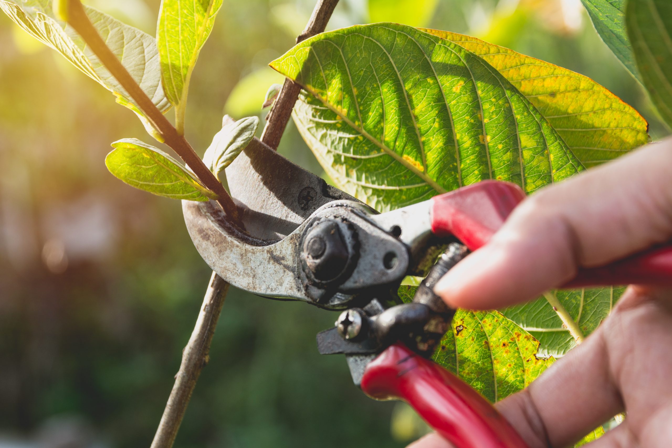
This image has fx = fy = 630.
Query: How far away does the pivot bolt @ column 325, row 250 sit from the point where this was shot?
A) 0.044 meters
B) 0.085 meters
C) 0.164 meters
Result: C
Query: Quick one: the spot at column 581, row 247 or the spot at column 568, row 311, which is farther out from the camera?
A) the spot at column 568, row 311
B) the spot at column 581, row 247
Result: A
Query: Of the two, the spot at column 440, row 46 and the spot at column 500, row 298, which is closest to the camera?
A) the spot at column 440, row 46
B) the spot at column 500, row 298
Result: B
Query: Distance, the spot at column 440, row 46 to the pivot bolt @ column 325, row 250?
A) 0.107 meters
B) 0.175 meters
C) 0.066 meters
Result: C
